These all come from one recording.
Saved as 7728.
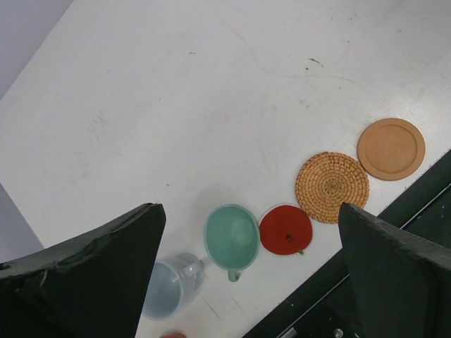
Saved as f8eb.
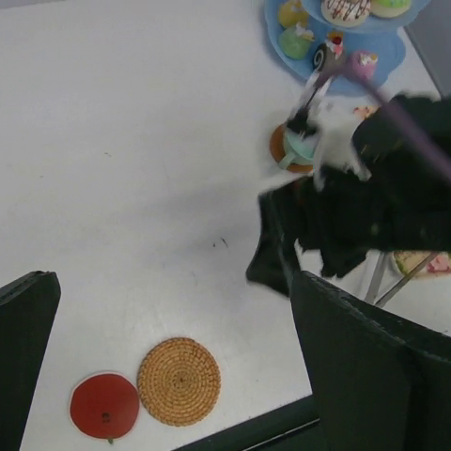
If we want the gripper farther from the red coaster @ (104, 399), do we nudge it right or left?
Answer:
Right.
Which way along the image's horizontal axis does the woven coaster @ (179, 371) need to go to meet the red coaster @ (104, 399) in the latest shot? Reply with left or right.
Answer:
Left.
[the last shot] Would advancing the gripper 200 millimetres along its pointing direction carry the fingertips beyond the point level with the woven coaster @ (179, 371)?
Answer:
Yes.
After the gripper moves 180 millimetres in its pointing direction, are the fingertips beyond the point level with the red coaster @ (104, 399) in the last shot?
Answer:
Yes.
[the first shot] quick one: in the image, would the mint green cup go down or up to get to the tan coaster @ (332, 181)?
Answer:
Up.
